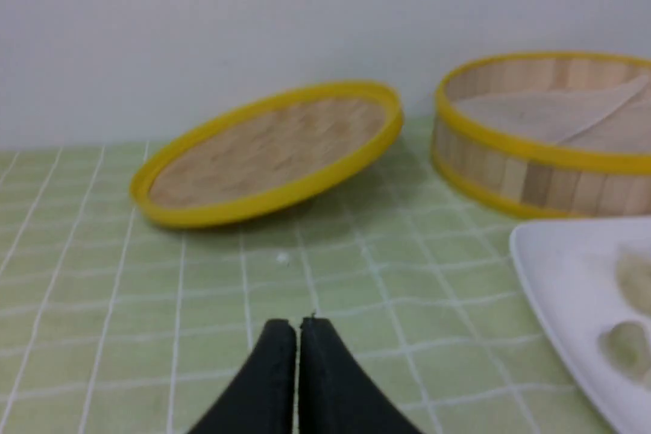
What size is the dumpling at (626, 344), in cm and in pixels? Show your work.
Physical span ≈ 3.1 cm
Edges: (614, 327), (645, 373)
Span in the image = √((645 - 614)² + (373 - 327)²) = 55 px
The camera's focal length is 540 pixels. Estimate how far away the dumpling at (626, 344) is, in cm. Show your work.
Distance from the camera = focal length × physical span / span in the image = 540 × 3.1 / 55 = 30.4 cm
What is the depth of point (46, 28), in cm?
55.1
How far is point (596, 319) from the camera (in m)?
0.342
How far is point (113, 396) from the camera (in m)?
0.317
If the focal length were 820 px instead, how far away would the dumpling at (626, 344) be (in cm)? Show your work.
Distance from the camera = focal length × physical span / span in the image = 820 × 3.1 / 55 = 46.2 cm
